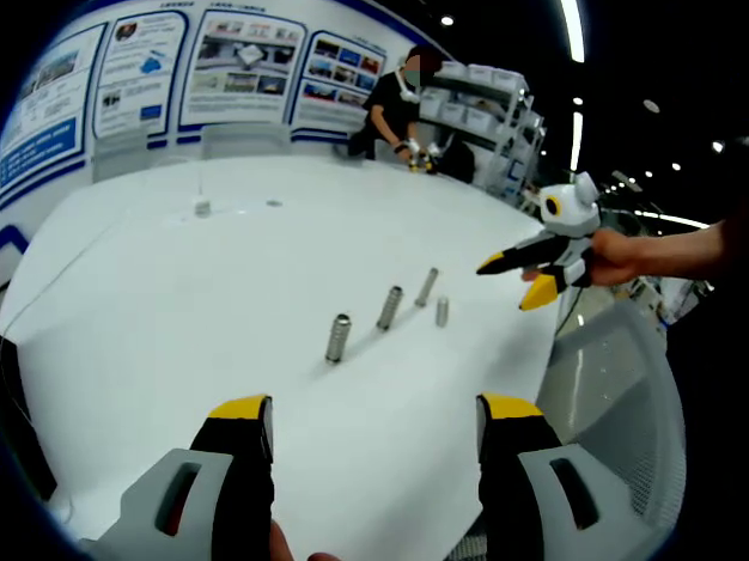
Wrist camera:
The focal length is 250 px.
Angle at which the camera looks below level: 33 degrees
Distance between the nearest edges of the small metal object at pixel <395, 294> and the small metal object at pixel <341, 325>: 7 centimetres
